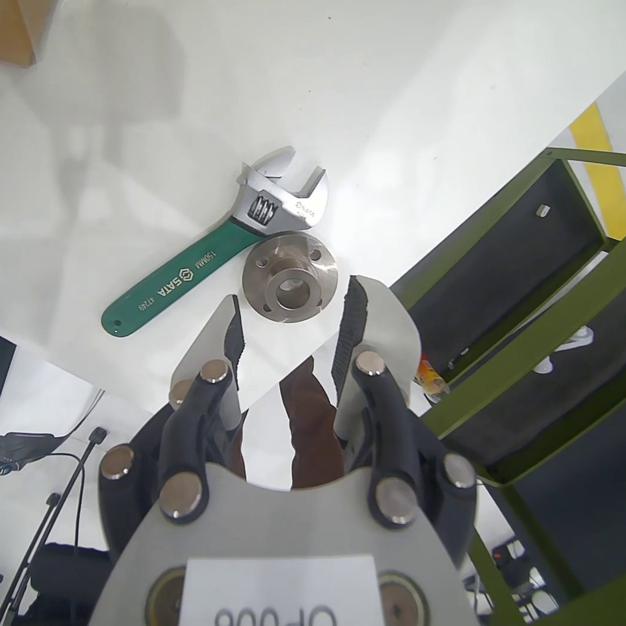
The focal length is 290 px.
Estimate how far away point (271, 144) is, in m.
0.137
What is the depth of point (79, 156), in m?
0.131
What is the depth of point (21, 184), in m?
0.133
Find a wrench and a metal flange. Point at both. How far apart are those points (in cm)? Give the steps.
Wrench: pixel (175, 280), depth ≈ 15.7 cm
Metal flange: pixel (288, 275), depth ≈ 14.7 cm
Gap across the image ≈ 6.3 cm
Depth gap = 15.7 - 14.7 = 1.0 cm
Total distance = √(gap across the image² + depth gap²) = √(6.3² + 1.0²) = 6.4 cm
